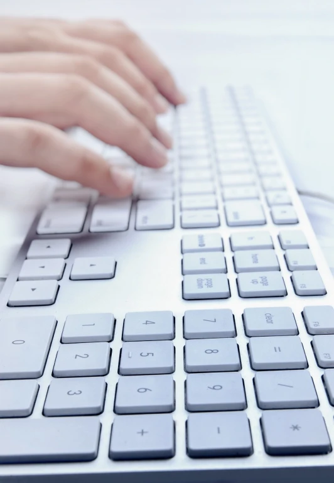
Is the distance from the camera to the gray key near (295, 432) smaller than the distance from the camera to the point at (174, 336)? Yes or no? yes
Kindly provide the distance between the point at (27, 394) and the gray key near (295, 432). About 3 inches, straight-line.
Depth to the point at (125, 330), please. Around 8 inches.
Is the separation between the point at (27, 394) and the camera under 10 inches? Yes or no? yes
